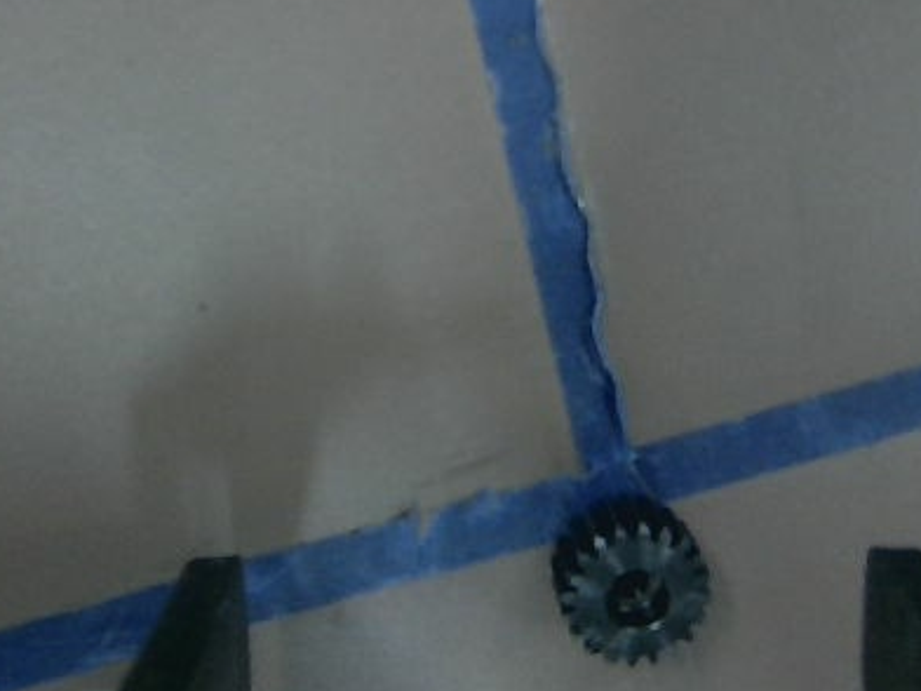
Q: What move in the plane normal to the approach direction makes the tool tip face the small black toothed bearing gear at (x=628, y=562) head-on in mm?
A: right by 12 / up by 3
